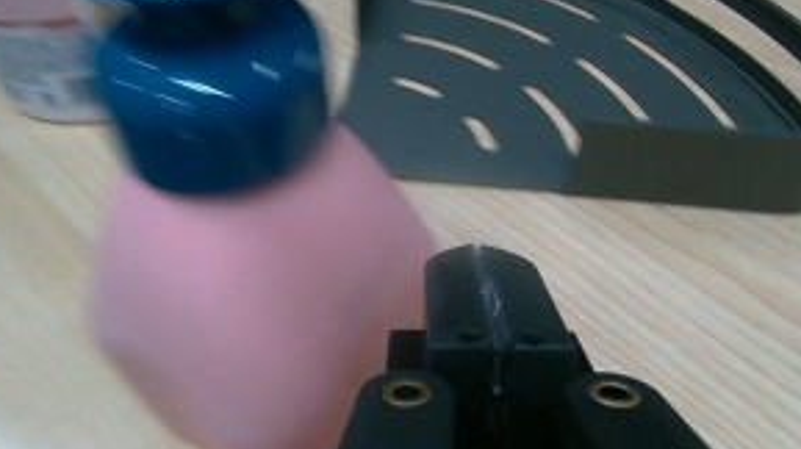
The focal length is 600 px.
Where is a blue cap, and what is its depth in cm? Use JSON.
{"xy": [209, 56], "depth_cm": 10.2}
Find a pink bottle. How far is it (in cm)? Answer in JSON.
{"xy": [267, 245], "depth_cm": 12.4}
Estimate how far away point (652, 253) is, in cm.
23.9
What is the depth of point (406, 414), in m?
0.069
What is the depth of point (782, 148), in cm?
23.4
